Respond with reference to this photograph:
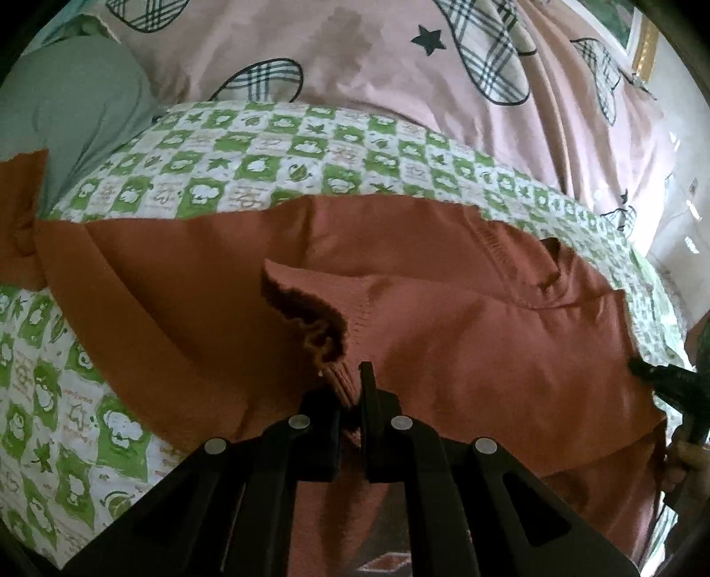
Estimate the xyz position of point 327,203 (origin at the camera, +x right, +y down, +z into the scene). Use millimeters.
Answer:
(-17, -73, 203)

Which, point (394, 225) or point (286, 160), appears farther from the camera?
point (286, 160)

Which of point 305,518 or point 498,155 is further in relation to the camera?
point 498,155

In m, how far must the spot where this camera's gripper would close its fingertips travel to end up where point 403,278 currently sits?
0.076

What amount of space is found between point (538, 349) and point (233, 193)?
28.8 cm

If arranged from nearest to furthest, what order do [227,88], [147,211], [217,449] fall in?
[217,449] < [147,211] < [227,88]

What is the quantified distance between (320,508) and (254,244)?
6.45 inches

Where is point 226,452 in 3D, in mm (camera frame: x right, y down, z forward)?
(-35, 44, 64)

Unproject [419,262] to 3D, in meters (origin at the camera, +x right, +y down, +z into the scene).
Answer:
(0.051, -0.026, 0.196)

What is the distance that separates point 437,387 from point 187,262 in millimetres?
176

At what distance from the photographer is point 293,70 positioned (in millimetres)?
260

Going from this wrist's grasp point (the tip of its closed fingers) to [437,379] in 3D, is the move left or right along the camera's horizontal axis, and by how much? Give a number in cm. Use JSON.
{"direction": "right", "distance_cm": 5.1}

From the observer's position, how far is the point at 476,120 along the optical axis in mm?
309

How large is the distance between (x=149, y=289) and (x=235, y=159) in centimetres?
15.3

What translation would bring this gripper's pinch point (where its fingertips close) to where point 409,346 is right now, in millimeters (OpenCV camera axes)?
(35, -7, 23)

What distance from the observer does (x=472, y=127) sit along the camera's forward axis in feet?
1.055

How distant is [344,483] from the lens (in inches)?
4.21

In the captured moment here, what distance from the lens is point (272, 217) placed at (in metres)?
0.194

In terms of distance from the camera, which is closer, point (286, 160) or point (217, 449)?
point (217, 449)

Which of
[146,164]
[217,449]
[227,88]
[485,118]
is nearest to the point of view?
[217,449]

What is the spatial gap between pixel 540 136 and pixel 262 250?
458mm

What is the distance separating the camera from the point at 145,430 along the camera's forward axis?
10.5cm

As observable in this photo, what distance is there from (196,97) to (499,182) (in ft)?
1.501

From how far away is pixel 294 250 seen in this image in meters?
0.177

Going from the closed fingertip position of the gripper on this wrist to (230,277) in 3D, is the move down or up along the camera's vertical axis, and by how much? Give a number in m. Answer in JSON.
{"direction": "up", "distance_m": 0.048}

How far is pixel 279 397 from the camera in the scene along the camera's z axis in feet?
0.406

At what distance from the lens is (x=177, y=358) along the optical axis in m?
0.120
